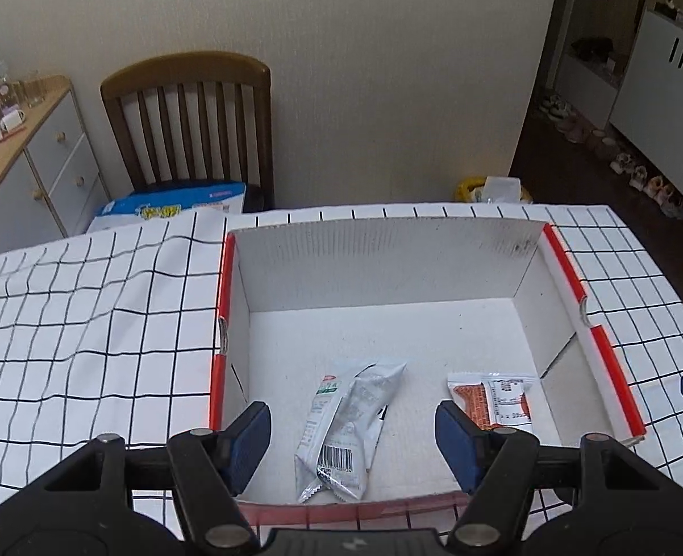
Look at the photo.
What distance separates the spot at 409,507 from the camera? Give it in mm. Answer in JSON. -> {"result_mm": 243}
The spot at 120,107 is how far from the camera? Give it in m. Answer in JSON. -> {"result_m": 0.934}
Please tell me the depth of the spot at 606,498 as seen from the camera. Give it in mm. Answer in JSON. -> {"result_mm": 59}
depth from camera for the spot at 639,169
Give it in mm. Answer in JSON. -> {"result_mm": 1949}
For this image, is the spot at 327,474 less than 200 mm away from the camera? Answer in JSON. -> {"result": false}
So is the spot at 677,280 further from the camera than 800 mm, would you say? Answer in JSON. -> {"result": true}
